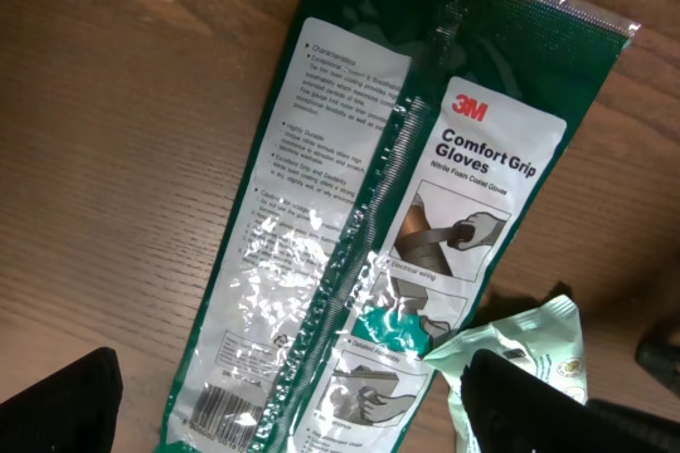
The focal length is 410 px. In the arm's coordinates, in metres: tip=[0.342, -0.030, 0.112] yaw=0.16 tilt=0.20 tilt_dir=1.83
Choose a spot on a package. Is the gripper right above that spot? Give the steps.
Package: pixel (432, 95)
Spot straight below the gripper: (291, 238)
Gap right in the picture ~ 0.063 m
Gap up in the picture ~ 0.068 m
Picture right, in the arm's axes = (cos(yaw), sin(yaw)) = (cos(0.16), sin(0.16)) = (0.987, 0.159)
Picture up, in the arm's axes = (-sin(yaw), cos(yaw)) = (-0.159, 0.987)
Move = gap right * picture right + gap up * picture up = 0.063 * (0.987, 0.159) + 0.068 * (-0.159, 0.987) = (0.051, 0.077) m
Target = tip + move = (0.342, -0.030) + (0.051, 0.077) = (0.393, 0.047) m
Length of the move = sqrt(0.051**2 + 0.077**2) = 0.092 m
Lined up (within 0.02 m)? 0.092 >= 0.02, so no
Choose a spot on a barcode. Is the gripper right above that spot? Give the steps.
Barcode: pixel (226, 417)
Spot straight below the gripper: (291, 238)
Gap right in the picture ~ -0.037 m
Gap up in the picture ~ -0.111 m
Picture right, in the arm's axes = (cos(yaw), sin(yaw)) = (cos(0.16), sin(0.16)) = (0.987, 0.159)
Picture up, in the arm's axes = (-sin(yaw), cos(yaw)) = (-0.159, 0.987)
Move = gap right * picture right + gap up * picture up = -0.037 * (0.987, 0.159) + (-0.111) * (-0.159, 0.987) = (-0.019, -0.115) m
Target = tip + move = (0.342, -0.030) + (-0.019, -0.115) = (0.323, -0.145) m
Length of the move = sqrt((-0.019)**2 + (-0.115)**2) = 0.117 m
Lined up (within 0.02 m)? 0.117 >= 0.02, so no
